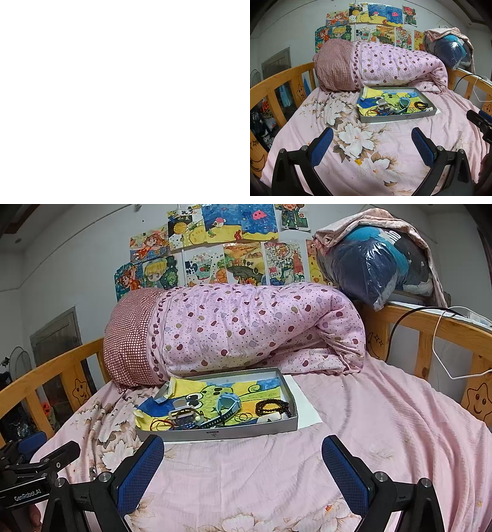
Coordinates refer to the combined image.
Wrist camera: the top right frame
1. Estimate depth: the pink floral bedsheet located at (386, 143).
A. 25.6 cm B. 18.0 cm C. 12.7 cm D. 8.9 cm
A.
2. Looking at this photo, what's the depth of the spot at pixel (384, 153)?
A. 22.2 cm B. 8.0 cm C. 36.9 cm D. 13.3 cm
A.
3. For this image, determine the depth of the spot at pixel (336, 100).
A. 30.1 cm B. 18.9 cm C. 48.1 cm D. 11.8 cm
C.
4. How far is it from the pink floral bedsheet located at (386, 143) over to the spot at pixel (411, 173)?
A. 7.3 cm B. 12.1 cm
B.
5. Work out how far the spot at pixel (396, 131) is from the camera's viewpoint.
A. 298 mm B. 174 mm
A.
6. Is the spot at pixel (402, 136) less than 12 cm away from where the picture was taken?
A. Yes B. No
B.
